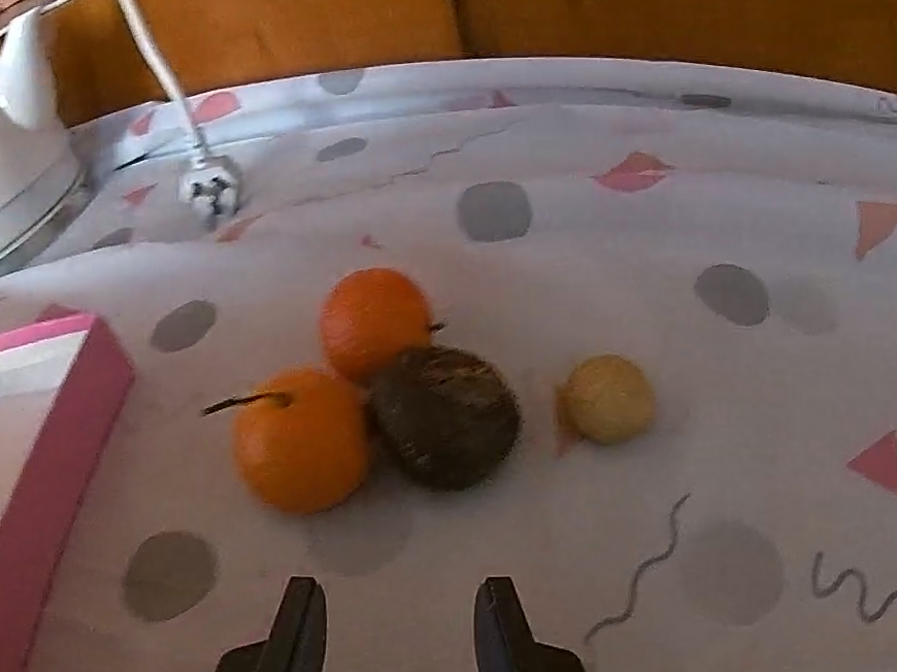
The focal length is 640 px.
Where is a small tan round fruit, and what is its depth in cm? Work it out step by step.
Pixel: (609, 406)
Endpoints: (587, 358), (627, 439)
Span in pixels = √((627 - 587)² + (439 - 358)²) = 90 px
Actual span ≈ 2.5 cm
Distance from the camera = focal length × actual span / span in pixels = 640 × 2.5 / 90 = 17.8 cm
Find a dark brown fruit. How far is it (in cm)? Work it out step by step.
Pixel: (443, 410)
Endpoints: (406, 349), (484, 478)
Span in pixels = √((484 - 406)² + (478 - 349)²) = 151 px
Actual span ≈ 4.1 cm
Distance from the camera = focal length × actual span / span in pixels = 640 × 4.1 / 151 = 17.4 cm
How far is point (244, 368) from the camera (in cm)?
22.6
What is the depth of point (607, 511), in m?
0.17
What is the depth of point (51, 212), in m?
0.37
